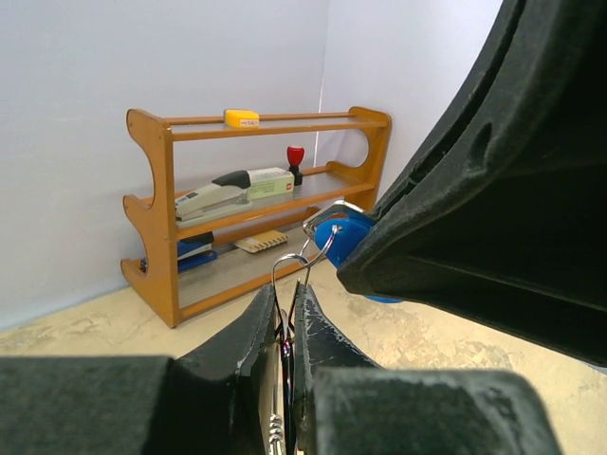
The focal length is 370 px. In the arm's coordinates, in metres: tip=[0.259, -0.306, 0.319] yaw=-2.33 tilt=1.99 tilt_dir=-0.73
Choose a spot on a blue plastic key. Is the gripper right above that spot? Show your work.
Blue plastic key: pixel (341, 239)
Where the gripper would land: below the picture
Offset right in the picture ≈ 0.016 m
Offset up in the picture ≈ -0.020 m (measured parallel to the ground, though from here the point appears above the landing spot)
Picture right, in the arm's axes = (cos(yaw), sin(yaw)) = (cos(-2.33), sin(-2.33)) = (-0.688, -0.725)
Picture up, in the arm's axes = (-sin(yaw), cos(yaw)) = (0.725, -0.688)
Move = offset right × picture right + offset up × picture up = 0.016 × (-0.688, -0.725) + (-0.020) × (0.725, -0.688) = (-0.026, 0.002) m
Target = tip + move = (0.259, -0.306) + (-0.026, 0.002) = (0.233, -0.304) m
Length of the move = √((-0.026)² + 0.002²) = 0.026 m
Lined up (within 0.02 m)? 0.026 ≥ 0.02, so no
